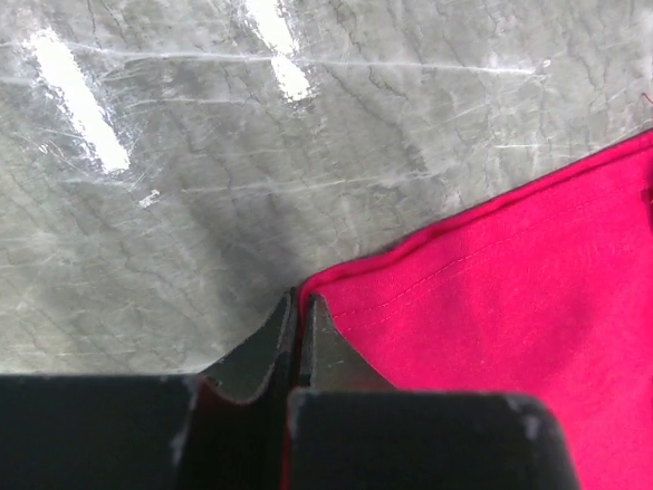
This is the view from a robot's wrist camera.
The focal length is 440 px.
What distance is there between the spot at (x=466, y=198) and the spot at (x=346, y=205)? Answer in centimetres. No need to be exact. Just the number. 4
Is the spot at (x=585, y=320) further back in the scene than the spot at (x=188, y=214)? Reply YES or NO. YES.
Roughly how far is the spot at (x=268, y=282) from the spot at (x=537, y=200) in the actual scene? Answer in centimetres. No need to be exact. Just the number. 10
